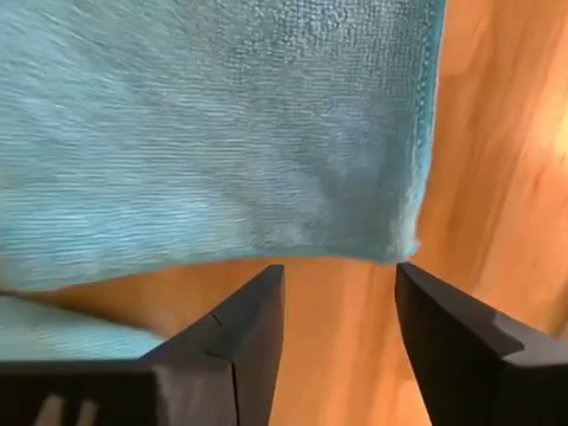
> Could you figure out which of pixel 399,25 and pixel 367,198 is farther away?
pixel 367,198
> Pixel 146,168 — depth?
13.3 cm
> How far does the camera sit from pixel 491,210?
17.6 cm
